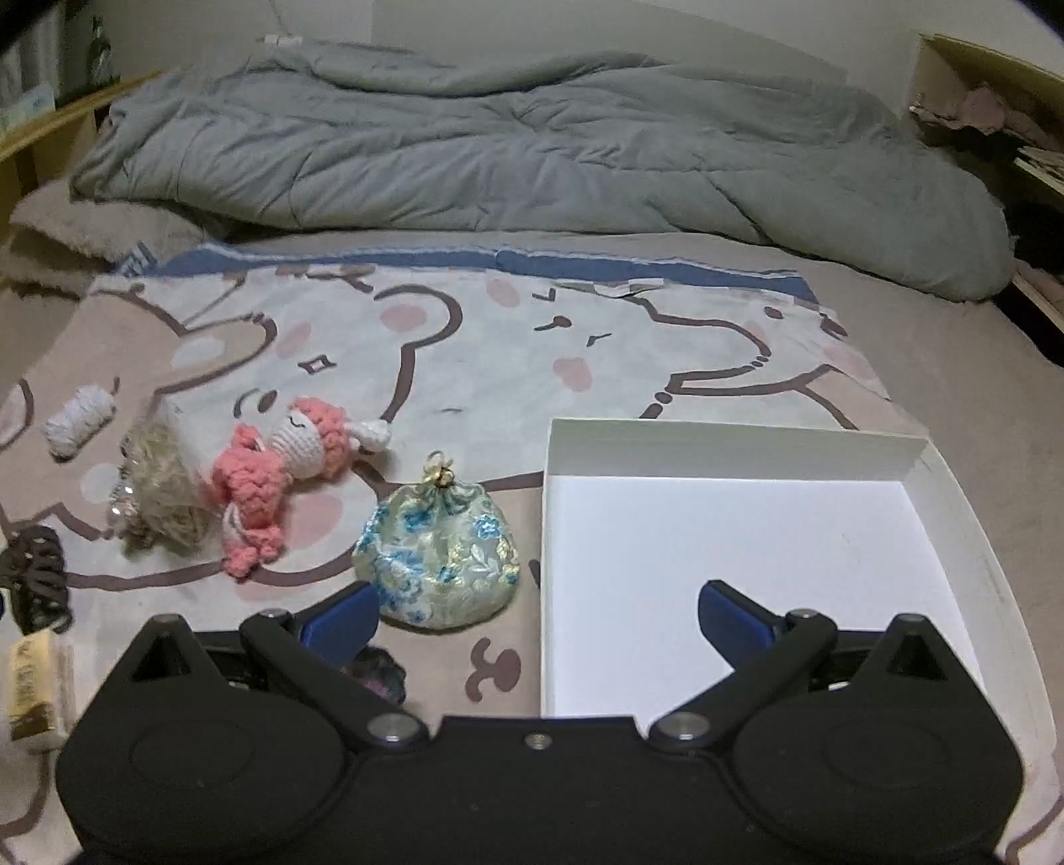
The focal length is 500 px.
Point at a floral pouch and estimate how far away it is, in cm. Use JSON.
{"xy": [437, 553], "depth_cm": 25.4}
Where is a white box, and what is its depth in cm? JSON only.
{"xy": [855, 527], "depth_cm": 31.0}
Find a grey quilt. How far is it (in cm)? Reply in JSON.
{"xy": [308, 136], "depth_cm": 55.4}
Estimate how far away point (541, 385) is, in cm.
39.3
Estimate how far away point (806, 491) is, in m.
0.330
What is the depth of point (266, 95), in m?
0.570
